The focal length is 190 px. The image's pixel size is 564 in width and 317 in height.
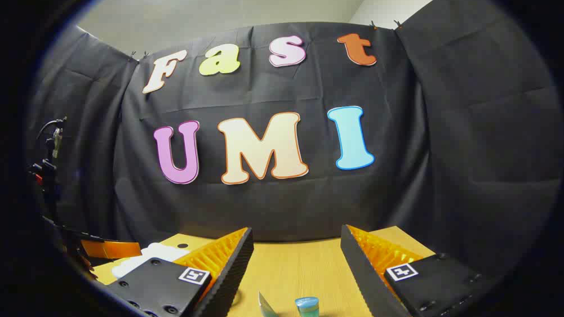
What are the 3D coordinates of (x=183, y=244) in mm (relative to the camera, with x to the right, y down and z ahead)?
(-509, 497, 721)

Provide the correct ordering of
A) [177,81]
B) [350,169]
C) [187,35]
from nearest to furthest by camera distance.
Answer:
[350,169] < [177,81] < [187,35]

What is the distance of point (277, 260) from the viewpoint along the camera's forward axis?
0.60 m

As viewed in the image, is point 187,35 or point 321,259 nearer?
point 321,259

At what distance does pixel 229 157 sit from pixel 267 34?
850mm

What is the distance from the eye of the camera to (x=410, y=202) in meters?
0.68

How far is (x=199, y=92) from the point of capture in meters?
0.79

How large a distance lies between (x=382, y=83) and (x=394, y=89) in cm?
7.6

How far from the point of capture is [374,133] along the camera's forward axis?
71.6 centimetres

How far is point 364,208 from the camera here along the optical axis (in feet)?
2.29

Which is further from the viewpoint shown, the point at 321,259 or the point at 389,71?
the point at 389,71

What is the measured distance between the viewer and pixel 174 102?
781 millimetres

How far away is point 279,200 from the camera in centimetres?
73.6

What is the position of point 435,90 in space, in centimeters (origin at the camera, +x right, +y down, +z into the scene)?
(76.3, -38.1, 58.8)

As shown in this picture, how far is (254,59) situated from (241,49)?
0.12 metres

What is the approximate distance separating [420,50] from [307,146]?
3.030ft

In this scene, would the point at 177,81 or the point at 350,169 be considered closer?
the point at 350,169

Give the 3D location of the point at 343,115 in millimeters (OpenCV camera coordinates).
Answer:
(270, -214, 739)

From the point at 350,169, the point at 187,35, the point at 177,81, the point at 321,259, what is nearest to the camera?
the point at 321,259

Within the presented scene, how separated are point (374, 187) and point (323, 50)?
84.1 centimetres

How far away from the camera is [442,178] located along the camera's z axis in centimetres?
60.9

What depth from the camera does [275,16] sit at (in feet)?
4.55

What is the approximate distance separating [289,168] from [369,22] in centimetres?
166.3
